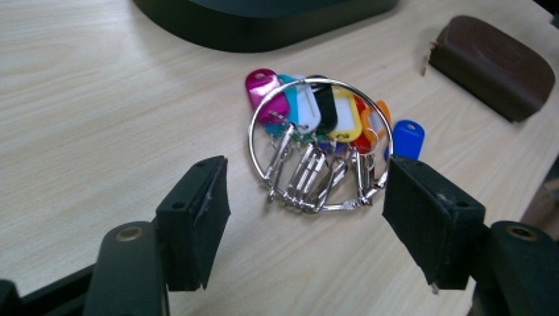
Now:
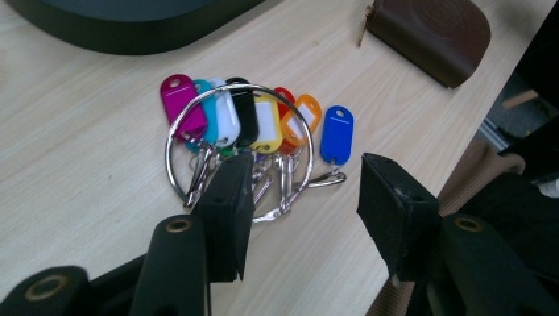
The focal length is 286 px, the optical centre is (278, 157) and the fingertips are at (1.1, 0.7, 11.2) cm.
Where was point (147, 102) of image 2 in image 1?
[233, 88]
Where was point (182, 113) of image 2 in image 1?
[266, 99]
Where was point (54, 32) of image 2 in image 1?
[163, 23]
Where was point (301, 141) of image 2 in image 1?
[377, 139]
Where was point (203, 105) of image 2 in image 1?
[286, 95]
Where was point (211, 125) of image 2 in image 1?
[292, 112]
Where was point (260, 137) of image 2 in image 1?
[338, 127]
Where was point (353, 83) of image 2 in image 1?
[420, 104]
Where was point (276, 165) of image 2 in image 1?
[351, 157]
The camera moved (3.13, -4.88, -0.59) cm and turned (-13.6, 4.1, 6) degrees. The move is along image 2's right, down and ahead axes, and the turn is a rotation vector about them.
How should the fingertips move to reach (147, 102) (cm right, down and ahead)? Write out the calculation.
In image 1: (233, 88)
Lens distortion: small
With the camera's turn undone = (233, 88) rotated by (13.6, -4.1, -6) degrees = (195, 16)
Disparity in y = 16 - 102 = -86 px
Pixels from centre = 16 - 157 = -141 px
Depth = (focal length * move down - pixels from centre * move ahead) / disparity = (286 * (-4.88) - (-141) * (-0.59)) / (-86) = (-1395.68 - 83.19) / (-86) = -1478.87 / (-86) = 17.2 cm
Right of the camera = (x - centre x) * depth / focal length = (147 - 278) * 17.2 / 286 = -7.9 cm
Down from the camera = (y - centre y) * depth / focal length = (102 - 157) * 17.2 / 286 = -3.3 cm
Offset = (right, down, depth) - fingertips = (-7.9, -3.3, 17.2) - (1.1, 0.7, 11.2) = (-9.0, -4.0, 6.0) cm
Between the fingers? no
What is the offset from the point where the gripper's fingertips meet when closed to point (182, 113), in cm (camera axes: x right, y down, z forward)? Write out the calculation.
In image 1: (266, 99)
Lens distortion: small
With the camera's turn undone = (266, 99) rotated by (13.6, -4.1, -6) degrees = (233, 26)
Disparity in y = 26 - 113 = -87 px
Pixels from centre = 26 - 157 = -131 px
Depth = (focal length * move down - pixels from centre * move ahead) / disparity = (286 * (-4.88) - (-131) * (-0.59)) / (-87) = (-1395.68 - 77.29) / (-87) = -1472.97 / (-87) = 16.9 cm
Right of the camera = (x - centre x) * depth / focal length = (182 - 278) * 16.9 / 286 = -5.7 cm
Down from the camera = (y - centre y) * depth / focal length = (113 - 157) * 16.9 / 286 = -2.6 cm
Offset = (right, down, depth) - fingertips = (-5.7, -2.6, 16.9) - (1.1, 0.7, 11.2) = (-6.8, -3.3, 5.7) cm
Between the fingers? no
